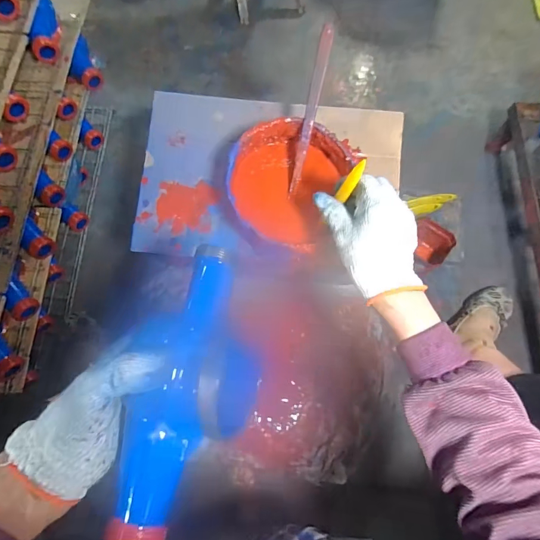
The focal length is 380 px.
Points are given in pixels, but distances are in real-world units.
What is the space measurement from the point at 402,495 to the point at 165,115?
2.291 ft

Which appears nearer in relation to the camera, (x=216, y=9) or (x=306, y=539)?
(x=306, y=539)

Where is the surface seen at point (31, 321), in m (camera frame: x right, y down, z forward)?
(-0.410, 0.088, 0.652)

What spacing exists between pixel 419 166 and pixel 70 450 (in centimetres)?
87.2

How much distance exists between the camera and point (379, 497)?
63.4 centimetres

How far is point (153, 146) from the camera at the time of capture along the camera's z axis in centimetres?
55.2

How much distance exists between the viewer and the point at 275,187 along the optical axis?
553mm

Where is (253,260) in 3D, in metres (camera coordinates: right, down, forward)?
(-0.025, -0.015, 0.564)

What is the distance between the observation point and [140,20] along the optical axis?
95.6 cm

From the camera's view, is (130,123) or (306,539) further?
(130,123)

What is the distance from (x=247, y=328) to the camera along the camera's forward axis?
72.0 centimetres

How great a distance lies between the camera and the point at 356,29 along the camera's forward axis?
930 millimetres

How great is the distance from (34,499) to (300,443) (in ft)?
1.640

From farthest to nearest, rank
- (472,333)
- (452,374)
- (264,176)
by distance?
1. (472,333)
2. (264,176)
3. (452,374)

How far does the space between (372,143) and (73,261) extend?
2.050ft

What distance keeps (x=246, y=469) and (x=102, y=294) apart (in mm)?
447

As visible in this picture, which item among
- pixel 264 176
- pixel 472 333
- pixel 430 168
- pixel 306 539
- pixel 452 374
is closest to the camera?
pixel 452 374

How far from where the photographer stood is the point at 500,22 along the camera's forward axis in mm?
997

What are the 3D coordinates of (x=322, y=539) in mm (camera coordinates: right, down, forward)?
(58, 298, 431)

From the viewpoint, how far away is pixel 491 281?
774mm

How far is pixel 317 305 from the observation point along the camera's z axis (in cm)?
71.9

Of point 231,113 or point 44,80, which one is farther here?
point 44,80

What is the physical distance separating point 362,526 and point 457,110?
90.2 centimetres
